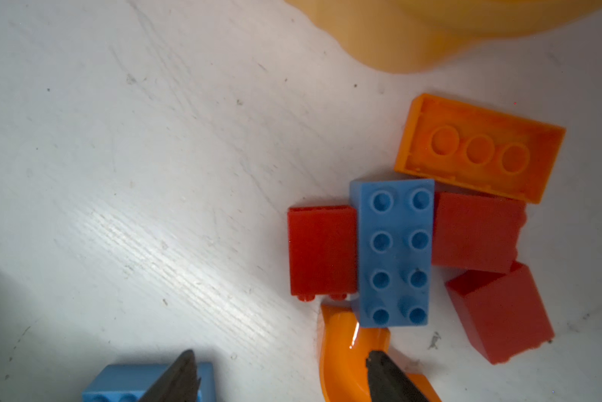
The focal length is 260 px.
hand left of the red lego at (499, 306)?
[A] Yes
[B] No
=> A
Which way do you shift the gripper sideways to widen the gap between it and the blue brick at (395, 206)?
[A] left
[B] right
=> A
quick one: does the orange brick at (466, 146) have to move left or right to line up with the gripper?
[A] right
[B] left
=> B
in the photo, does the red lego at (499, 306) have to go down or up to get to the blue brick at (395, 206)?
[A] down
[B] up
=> B
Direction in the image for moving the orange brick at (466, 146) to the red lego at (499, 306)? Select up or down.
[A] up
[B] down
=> B
